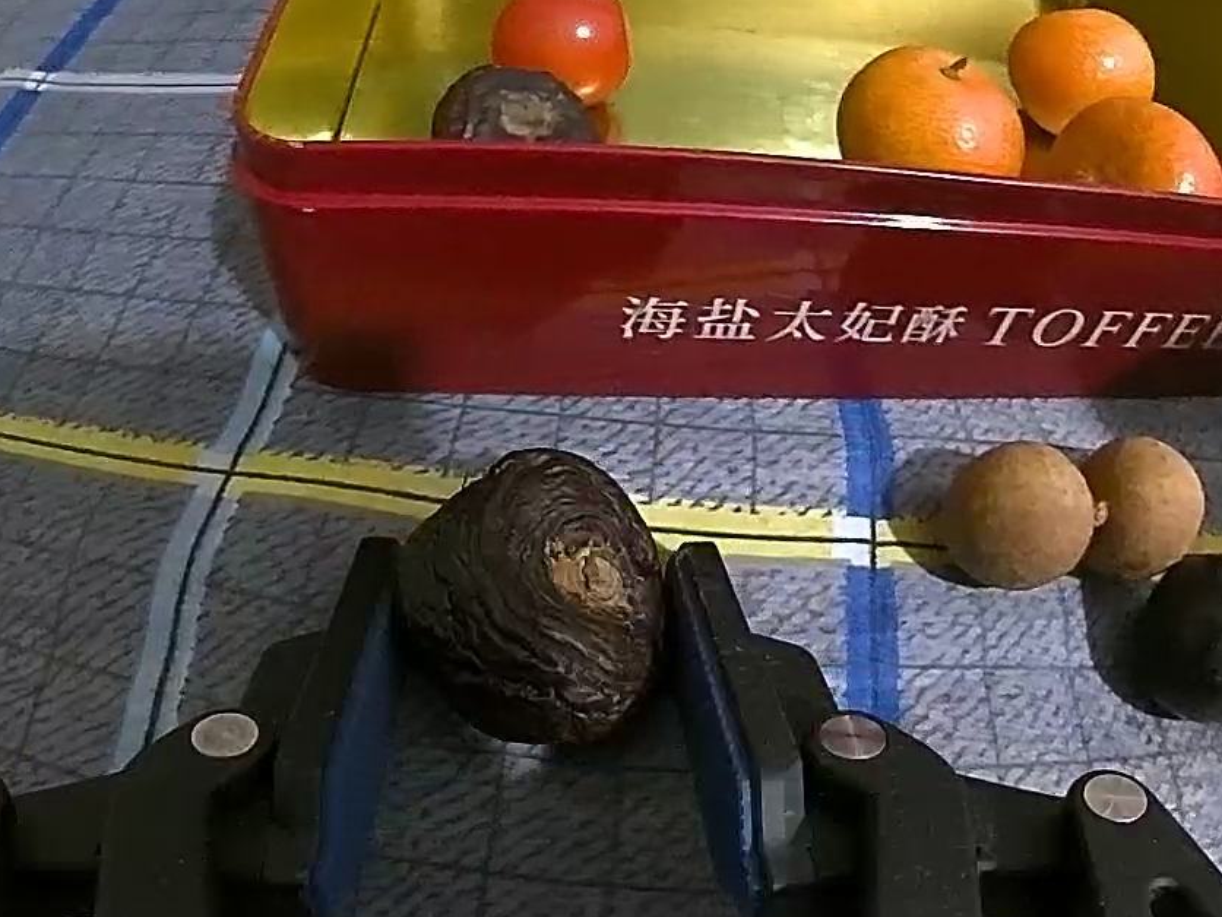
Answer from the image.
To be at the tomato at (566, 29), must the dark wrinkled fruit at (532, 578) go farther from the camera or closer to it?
farther
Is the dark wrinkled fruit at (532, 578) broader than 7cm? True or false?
false
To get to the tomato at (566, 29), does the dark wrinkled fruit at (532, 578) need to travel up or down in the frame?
up
